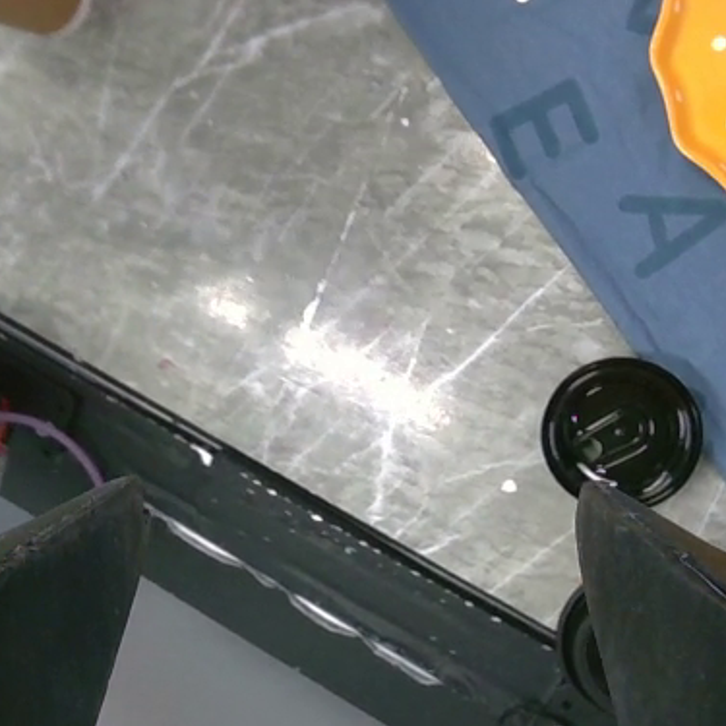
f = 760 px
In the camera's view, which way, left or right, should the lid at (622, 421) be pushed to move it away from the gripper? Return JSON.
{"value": "right"}

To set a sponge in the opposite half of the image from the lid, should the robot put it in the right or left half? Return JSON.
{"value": "left"}

